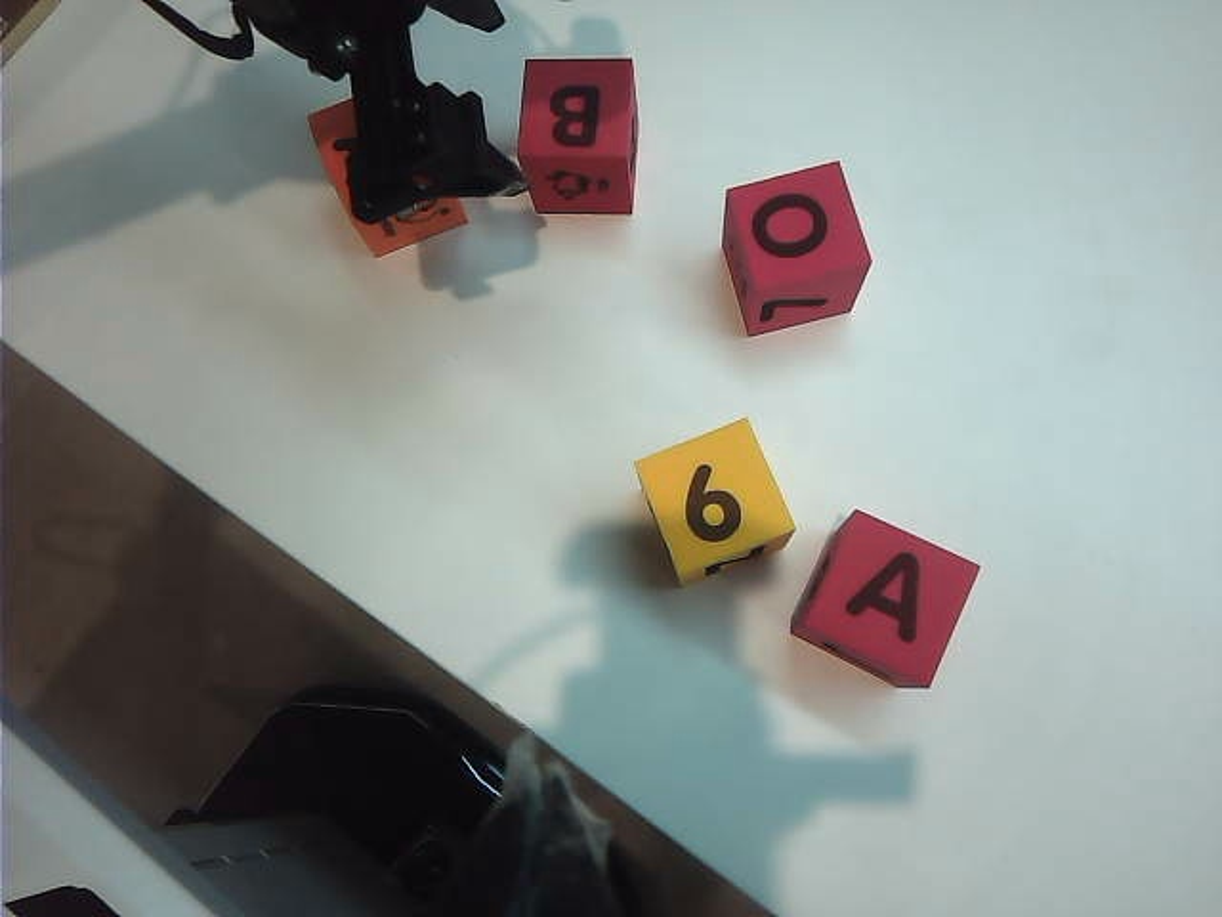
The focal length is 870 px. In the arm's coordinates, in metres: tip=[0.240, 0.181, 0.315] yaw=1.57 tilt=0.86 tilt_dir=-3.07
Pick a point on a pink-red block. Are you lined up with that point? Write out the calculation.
Pink-red block: pixel (884, 600)
Going straight down, the gripper lands at: (657, 748)
Error right in the picture ≈ 0.088 m
Error up in the picture ≈ 0.056 m
Picture right, in the arm's axes = (cos(yaw), sin(yaw)) = (cos(1.57), sin(1.57)) = (0.001, 1.000)
Picture up, in the arm's axes = (-sin(yaw), cos(yaw)) = (-1.000, 0.001)
Move = error right * picture right + error up * picture up = 0.088 * (0.001, 1.000) + 0.056 * (-1.000, 0.001) = (-0.056, 0.088) m
New position = tip + move = (0.240, 0.181) + (-0.056, 0.088) = (0.184, 0.269) m
Distance to move = sqrt((-0.056)^2 + 0.088^2) = 0.104 m
Lined up (within 0.02 m)? 0.104 >= 0.02, so no
